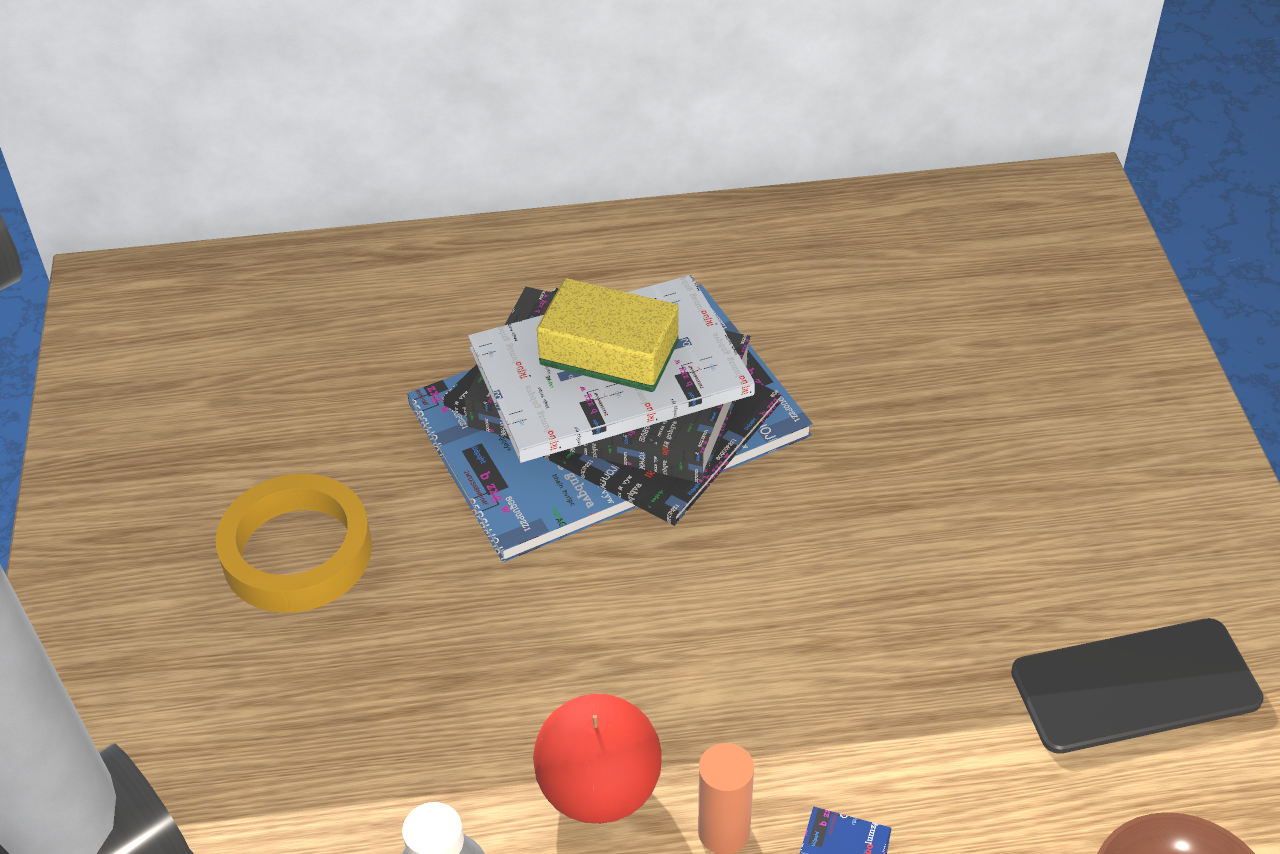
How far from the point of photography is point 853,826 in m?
1.01

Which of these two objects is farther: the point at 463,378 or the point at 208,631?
the point at 463,378

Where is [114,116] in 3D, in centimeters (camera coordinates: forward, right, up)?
(131.9, -40.1, 23.7)

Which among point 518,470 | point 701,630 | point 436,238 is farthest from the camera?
point 436,238

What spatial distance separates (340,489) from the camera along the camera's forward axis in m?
1.20

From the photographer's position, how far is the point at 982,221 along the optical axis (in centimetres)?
141.8

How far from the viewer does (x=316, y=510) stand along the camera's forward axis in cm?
122.2

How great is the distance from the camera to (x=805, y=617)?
1154 millimetres

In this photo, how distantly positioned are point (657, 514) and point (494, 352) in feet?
0.55

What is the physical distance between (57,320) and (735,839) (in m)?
0.69

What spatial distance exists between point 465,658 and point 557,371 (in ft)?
0.71

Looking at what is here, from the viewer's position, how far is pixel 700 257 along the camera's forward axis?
1.40 meters

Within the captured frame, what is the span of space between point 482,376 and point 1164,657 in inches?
19.74

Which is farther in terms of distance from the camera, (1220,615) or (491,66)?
(491,66)

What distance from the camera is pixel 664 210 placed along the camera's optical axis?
1.43m

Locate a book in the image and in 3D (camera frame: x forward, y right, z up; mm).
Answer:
(599, 406), at (1196, -28, 14)

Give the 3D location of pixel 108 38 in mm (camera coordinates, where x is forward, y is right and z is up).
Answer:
(1269, -390, 285)

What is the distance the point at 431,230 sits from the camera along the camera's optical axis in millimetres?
1422
